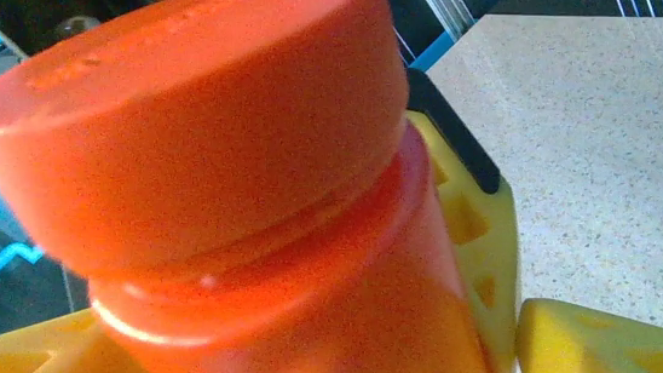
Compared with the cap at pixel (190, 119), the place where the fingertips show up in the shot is lower.
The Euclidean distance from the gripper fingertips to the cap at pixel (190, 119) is 6.4 cm.
